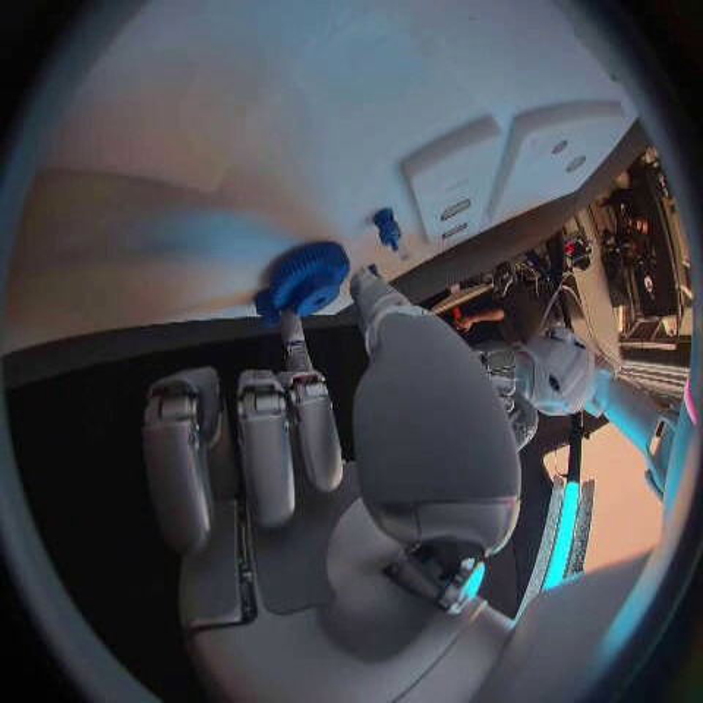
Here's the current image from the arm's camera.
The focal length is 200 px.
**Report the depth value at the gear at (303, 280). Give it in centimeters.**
12.8

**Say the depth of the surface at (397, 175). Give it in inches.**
3.3

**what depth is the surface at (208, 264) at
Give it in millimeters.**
88

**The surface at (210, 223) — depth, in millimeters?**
66

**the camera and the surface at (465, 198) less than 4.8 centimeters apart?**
no

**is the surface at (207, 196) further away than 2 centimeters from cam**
yes

